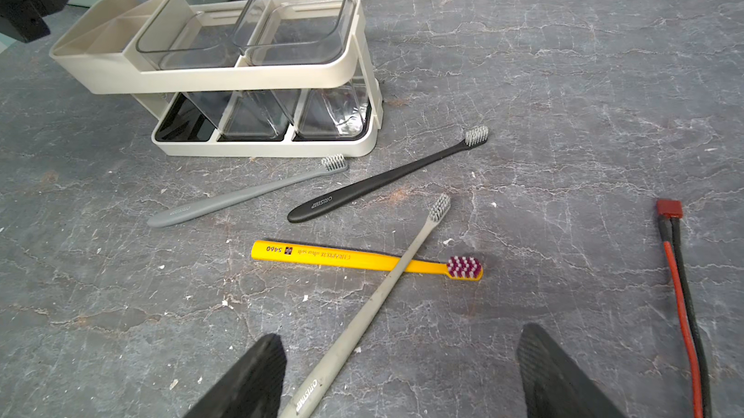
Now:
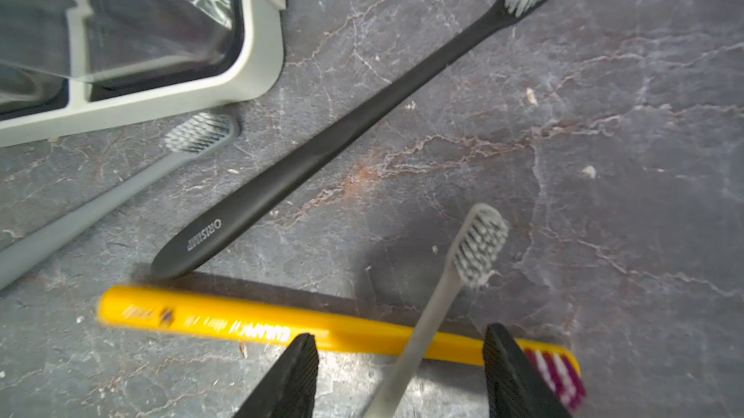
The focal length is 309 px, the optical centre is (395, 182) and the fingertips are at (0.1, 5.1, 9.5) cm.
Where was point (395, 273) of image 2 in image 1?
[406, 235]
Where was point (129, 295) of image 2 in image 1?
[271, 241]
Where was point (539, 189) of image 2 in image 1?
[473, 208]
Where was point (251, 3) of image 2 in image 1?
[372, 122]
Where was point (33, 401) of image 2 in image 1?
[176, 284]
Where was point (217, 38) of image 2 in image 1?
[355, 130]
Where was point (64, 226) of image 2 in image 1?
[246, 192]
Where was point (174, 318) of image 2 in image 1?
[291, 252]
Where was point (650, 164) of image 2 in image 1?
[517, 205]
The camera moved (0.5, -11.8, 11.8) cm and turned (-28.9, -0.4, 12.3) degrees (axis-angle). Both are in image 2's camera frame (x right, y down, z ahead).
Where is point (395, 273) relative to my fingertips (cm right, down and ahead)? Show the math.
In image 1: (406, 235)
Lens distortion: small
With the camera's turn undone = (406, 235) rotated by (28.9, 0.4, -12.3) degrees = (403, 72)
Shift in y = 72 - 273 = -201 px
Pixels from centre = 72 - 182 = -110 px
Depth = (focal length × move down - pixels from centre × move ahead) / shift = (309 × (-11.8) - (-110) × 11.8) / (-201) = (-3646.2 - (-1298)) / (-201) = -2348.2 / (-201) = 11.7 cm
Right of the camera ≈ 0.0 cm
Down from the camera ≈ 3.2 cm
Offset = (right, down, depth) - fingertips = (0.0, 3.2, 11.7) - (0.1, 5.1, 9.5) = (-0.1, -1.9, 2.2) cm
Would closing now pinch that exact spot? no
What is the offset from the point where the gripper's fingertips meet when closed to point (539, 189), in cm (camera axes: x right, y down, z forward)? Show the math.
In image 1: (473, 208)
Lens distortion: small
With the camera's turn undone = (473, 208) rotated by (28.9, 0.4, -12.3) degrees = (470, 24)
Shift in y = 24 - 189 = -165 px
Pixels from centre = 24 - 182 = -158 px
Depth = (focal length × move down - pixels from centre × move ahead) / shift = (309 × (-11.8) - (-158) × 11.8) / (-165) = (-3646.2 - (-1864.4)) / (-165) = -1781.8 / (-165) = 10.8 cm
Right of the camera = (x - centre x) × depth / focal length = (539 - 395) × 10.8 / 309 = 5.0 cm
Down from the camera = (y - centre y) × depth / focal length = (189 - 182) × 10.8 / 309 = 0.2 cm
Offset = (right, down, depth) - fingertips = (5.0, 0.2, 10.8) - (0.1, 5.1, 9.5) = (4.9, -4.9, 1.3) cm
Would closing now pinch that exact spot? no
